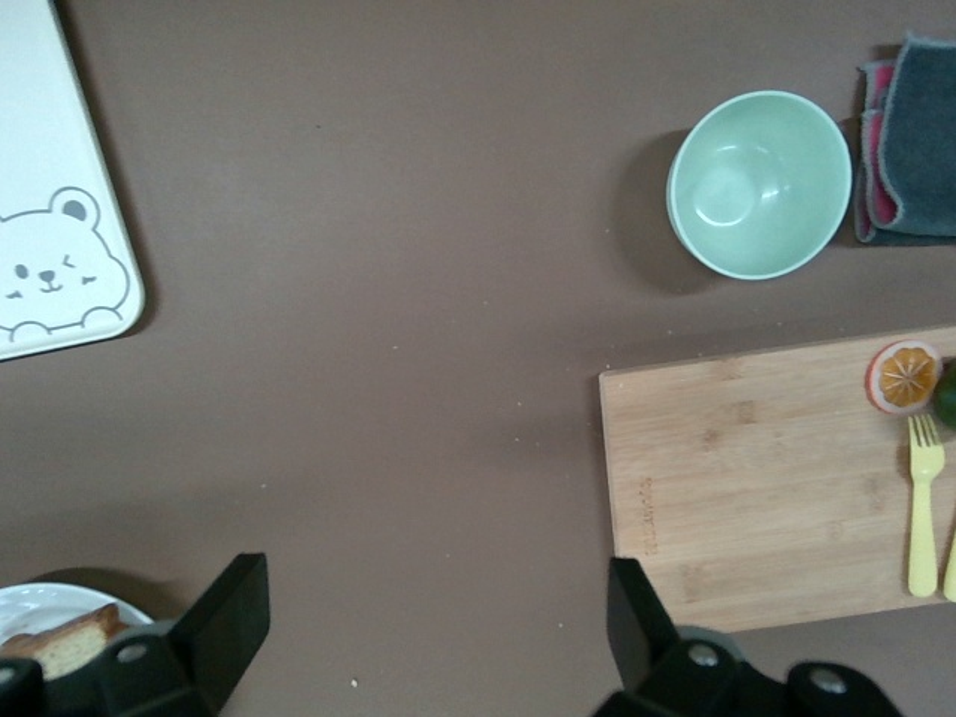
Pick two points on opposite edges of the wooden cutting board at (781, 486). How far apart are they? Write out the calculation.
Physical size ≈ 23.9 cm
Edges: (611, 508), (906, 471)
Size in the image = √((906 - 611)² + (508 - 471)²) = 297 px
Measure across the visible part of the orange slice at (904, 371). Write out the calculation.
Physical size ≈ 5.9 cm
Edges: (888, 411), (918, 339)
Size in the image = √((918 - 888)² + (411 - 339)²) = 78 px
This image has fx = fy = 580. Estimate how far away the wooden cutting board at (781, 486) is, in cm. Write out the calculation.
Depth = focal length × physical size / size in the image = 580 × 23.9 / 297 = 46.7 cm
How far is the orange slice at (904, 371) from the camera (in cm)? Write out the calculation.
Depth = focal length × physical size / size in the image = 580 × 5.9 / 78 = 43.9 cm
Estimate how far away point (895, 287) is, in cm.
44.6
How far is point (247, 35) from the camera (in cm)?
40.6
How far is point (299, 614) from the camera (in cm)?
49.1
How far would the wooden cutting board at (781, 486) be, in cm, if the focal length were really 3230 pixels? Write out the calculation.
Depth = focal length × physical size / size in the image = 3230 × 23.9 / 297 = 259.9 cm
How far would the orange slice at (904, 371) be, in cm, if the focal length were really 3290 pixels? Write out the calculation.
Depth = focal length × physical size / size in the image = 3290 × 5.9 / 78 = 248.9 cm
